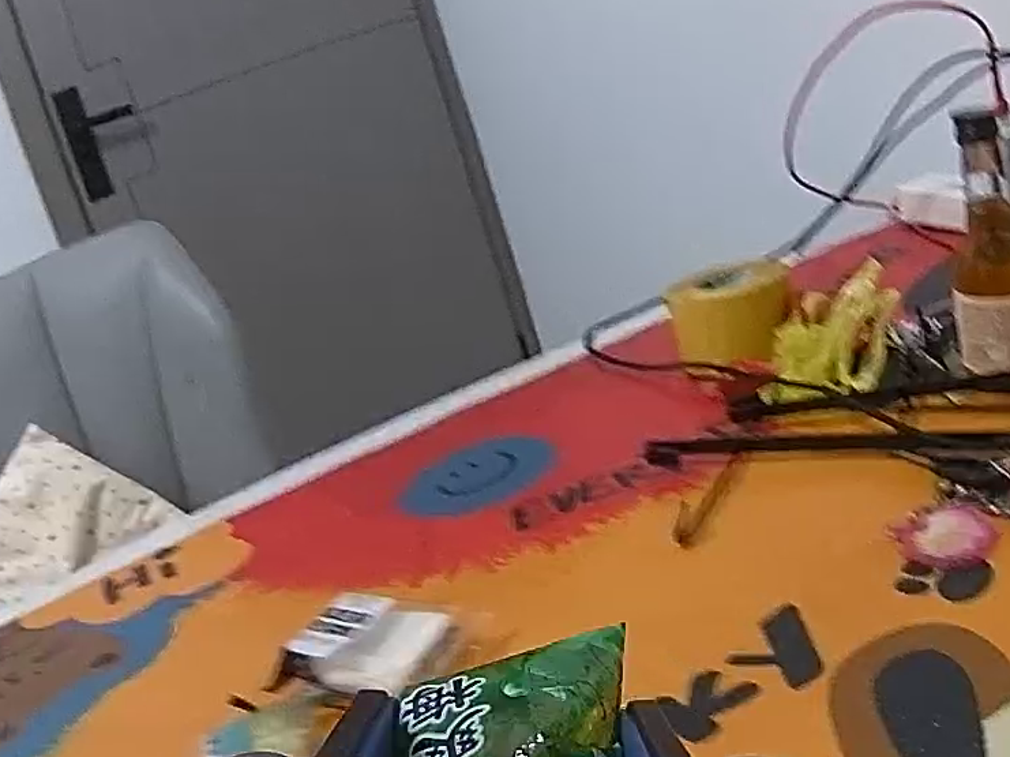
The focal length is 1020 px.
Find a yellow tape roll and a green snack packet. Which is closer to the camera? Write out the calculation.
Yellow tape roll: at (729, 308), depth ~ 59.4 cm
Green snack packet: at (510, 752), depth ~ 12.5 cm
Depths: 12.5 < 59.4
Closer to the camera: green snack packet
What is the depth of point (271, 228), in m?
2.004
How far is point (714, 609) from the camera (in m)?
0.413
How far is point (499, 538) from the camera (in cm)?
52.1
